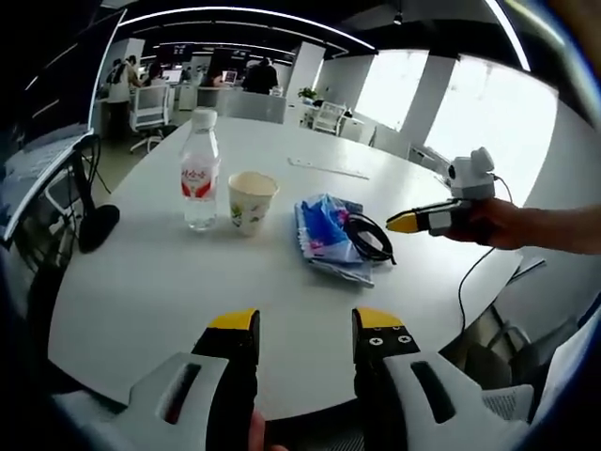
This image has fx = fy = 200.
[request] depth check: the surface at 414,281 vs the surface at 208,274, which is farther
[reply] the surface at 414,281
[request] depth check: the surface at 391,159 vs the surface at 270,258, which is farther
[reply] the surface at 391,159
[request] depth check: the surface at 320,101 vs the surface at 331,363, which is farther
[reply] the surface at 320,101
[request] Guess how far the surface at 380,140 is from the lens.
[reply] 150.2 centimeters
